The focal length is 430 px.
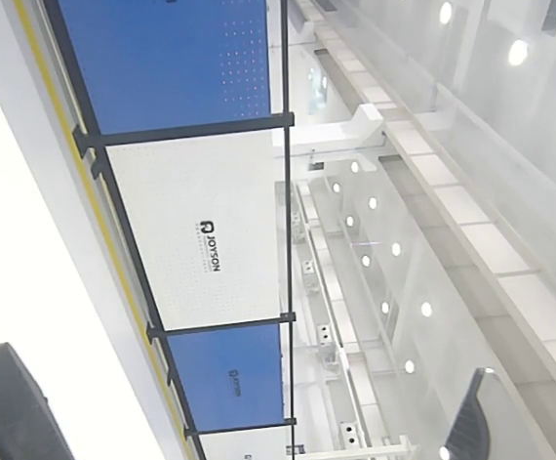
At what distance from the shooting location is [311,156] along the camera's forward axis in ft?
17.498

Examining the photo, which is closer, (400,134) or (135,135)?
(135,135)

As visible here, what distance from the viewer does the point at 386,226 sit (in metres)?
6.126

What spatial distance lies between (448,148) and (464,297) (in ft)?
6.189

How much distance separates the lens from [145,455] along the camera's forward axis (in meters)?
0.658

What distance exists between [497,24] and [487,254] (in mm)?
2197

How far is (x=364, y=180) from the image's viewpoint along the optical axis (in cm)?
611.5

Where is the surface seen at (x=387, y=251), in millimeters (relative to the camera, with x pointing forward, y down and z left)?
(6038, 382, -1457)

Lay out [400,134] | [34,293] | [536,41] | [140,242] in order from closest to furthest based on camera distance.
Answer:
[34,293]
[140,242]
[536,41]
[400,134]

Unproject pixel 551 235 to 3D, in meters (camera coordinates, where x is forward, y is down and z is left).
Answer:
(4.463, 0.140, -2.592)

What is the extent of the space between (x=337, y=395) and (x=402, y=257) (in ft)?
6.354

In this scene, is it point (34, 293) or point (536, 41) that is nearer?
point (34, 293)

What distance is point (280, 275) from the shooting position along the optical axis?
216.9 centimetres

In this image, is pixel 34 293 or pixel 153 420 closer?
pixel 34 293

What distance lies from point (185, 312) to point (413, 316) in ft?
12.615

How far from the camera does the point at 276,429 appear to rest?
2665mm

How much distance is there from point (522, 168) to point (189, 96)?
4068 millimetres

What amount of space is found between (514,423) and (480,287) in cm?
519.5

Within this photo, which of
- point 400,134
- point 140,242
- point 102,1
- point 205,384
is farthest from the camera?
point 400,134

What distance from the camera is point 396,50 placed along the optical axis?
21.042 feet

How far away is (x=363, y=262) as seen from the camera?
20.738 feet

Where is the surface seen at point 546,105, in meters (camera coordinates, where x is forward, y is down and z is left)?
(4.514, -1.011, -2.403)

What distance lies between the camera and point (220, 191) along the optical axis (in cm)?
196.7
